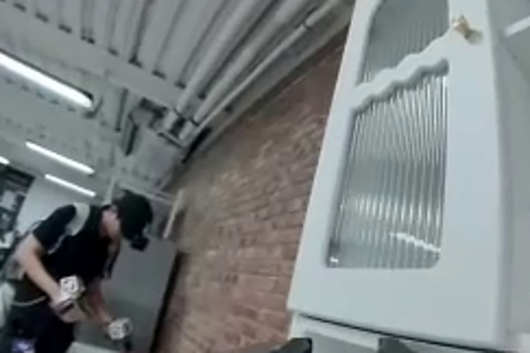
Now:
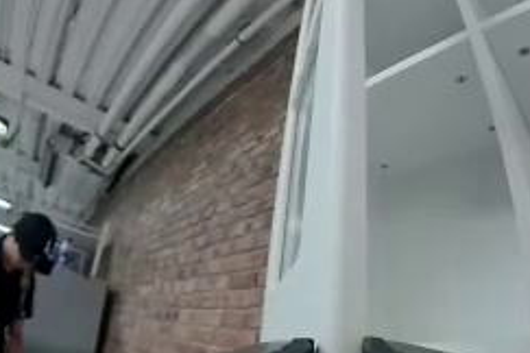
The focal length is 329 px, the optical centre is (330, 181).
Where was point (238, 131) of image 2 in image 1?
[302, 113]
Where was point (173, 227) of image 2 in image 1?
[239, 199]
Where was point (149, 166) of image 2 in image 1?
[222, 141]
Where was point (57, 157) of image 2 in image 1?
[137, 129]
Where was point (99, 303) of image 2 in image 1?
[168, 264]
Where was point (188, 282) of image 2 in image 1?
[248, 249]
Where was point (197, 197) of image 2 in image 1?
[262, 172]
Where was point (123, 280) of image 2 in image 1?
[192, 243]
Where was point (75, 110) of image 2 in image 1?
[154, 86]
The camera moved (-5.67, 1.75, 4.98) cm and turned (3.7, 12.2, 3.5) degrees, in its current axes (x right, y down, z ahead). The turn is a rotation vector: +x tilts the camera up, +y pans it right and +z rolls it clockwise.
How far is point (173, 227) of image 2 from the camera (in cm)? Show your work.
In image 1: (239, 199)
Lens distortion: too large to triangulate
Estimated depth ≈ 149.9 cm
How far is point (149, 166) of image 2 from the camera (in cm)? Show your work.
In image 1: (222, 141)
Lens distortion: too large to triangulate
Estimated depth ≈ 224.7 cm
